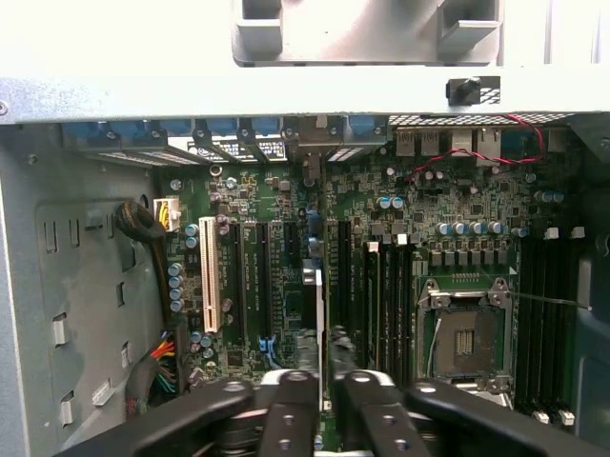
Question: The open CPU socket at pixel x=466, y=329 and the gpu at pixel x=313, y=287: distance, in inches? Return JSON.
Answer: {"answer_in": 6.0}

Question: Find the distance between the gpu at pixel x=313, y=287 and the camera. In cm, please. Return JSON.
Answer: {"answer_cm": 22.1}

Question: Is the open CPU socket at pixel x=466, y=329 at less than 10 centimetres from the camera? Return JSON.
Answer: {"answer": false}

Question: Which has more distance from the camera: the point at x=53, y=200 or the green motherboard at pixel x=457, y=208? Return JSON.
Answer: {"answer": "green motherboard at pixel x=457, y=208"}

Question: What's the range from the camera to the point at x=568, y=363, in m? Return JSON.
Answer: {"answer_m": 0.300}

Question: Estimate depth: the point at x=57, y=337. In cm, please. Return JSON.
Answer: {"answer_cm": 16.7}

